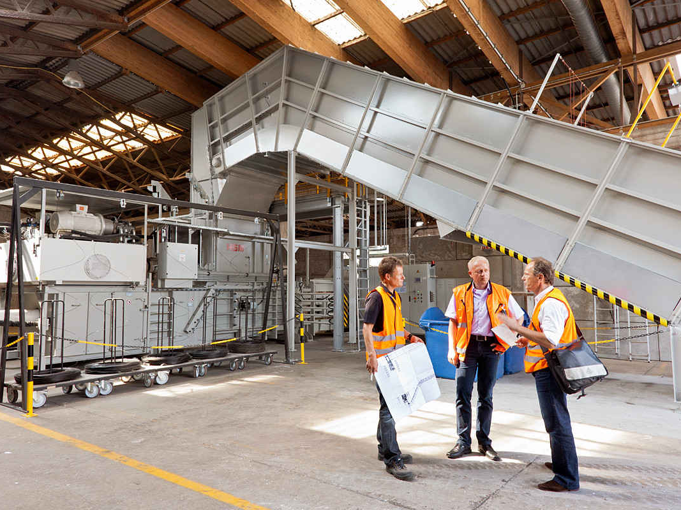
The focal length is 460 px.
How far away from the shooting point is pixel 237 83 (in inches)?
516

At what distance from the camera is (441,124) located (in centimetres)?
940

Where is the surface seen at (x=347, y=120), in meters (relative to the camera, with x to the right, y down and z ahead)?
(0.16, -3.12, 10.75)

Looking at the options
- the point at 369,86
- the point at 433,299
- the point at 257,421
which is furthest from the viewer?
the point at 433,299

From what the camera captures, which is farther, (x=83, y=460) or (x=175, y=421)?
(x=175, y=421)

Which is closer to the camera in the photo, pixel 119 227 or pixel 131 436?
pixel 131 436

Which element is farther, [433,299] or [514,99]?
[433,299]

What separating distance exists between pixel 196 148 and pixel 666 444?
13132 millimetres

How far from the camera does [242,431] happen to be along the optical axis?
18.9 ft

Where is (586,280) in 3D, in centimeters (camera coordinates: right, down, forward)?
(404, 41, 769)

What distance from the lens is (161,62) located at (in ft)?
44.7

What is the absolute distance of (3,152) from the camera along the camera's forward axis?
22537 mm

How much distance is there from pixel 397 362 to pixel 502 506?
1.40m

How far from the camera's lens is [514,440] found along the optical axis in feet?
17.8

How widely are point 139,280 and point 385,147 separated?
20.0ft

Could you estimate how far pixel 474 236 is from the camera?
8.81 meters

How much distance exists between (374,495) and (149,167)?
22.7m

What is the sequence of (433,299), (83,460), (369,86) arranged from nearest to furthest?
(83,460) < (369,86) < (433,299)

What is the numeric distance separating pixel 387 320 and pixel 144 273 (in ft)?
23.8

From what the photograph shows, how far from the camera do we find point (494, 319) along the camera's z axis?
184 inches

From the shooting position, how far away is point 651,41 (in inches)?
463

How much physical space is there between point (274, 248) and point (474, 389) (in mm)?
5547

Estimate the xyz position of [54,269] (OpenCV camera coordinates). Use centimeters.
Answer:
(-542, 28, 865)
